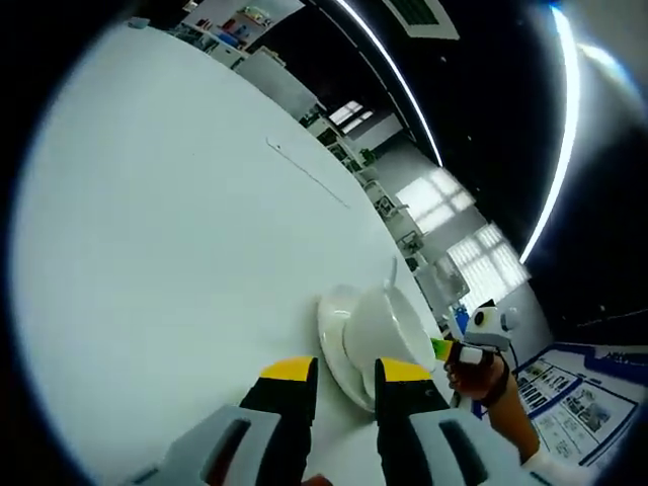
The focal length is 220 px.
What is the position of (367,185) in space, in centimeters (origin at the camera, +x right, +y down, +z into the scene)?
(53.6, -153.1, 404.1)

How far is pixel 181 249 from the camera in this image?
0.12 metres

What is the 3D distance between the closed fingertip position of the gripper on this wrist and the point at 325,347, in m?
0.05

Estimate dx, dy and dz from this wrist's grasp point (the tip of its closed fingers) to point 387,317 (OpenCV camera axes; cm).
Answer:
(3.7, -1.0, 2.8)

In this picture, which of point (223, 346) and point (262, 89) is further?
point (262, 89)

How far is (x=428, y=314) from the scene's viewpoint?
71.8 cm

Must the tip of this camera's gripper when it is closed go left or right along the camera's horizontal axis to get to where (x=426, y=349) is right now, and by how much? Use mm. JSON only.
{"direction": "right", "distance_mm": 89}

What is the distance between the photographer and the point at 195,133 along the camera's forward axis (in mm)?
185

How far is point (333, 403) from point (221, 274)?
138 millimetres

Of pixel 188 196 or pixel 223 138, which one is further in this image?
pixel 223 138

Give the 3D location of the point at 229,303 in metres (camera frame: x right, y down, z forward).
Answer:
(-0.077, 0.028, 0.133)

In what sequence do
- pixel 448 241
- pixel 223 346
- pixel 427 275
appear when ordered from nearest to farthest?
pixel 223 346 → pixel 427 275 → pixel 448 241

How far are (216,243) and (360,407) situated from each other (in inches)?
7.81

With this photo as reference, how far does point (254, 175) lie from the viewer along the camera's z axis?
25.5 centimetres

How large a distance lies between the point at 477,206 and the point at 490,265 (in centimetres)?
159.6

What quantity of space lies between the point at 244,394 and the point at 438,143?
548.6cm

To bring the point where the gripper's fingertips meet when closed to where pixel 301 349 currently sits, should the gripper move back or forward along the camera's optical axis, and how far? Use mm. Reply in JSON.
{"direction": "forward", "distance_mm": 40}

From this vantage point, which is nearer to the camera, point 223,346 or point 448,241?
point 223,346

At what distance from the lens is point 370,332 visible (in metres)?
0.16

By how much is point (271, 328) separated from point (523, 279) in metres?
5.03

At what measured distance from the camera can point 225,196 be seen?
0.18 meters

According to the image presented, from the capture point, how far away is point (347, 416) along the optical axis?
0.505 ft

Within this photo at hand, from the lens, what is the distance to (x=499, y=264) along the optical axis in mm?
3691

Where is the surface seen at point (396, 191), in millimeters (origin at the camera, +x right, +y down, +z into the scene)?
(1636, -2060, 5826)

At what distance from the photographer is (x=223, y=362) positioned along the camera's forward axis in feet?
0.34

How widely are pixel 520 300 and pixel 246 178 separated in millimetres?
5008

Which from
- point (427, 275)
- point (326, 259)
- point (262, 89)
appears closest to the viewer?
point (326, 259)
